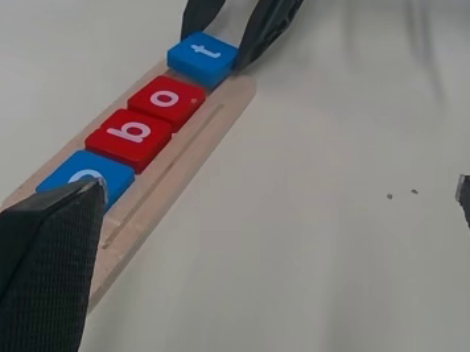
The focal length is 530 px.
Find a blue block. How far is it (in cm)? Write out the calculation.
Location: (202, 58)
Edges: (176, 45), (229, 71)
Size in the image = √((229 − 176)² + (71 − 45)²) = 59 px
Physical size ≈ 3.4 cm
Depth = focal length × physical size / size in the image = 530 × 3.4 / 59 = 30.5 cm
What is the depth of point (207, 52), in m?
0.295
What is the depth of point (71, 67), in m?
0.306
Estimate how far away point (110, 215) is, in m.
0.210
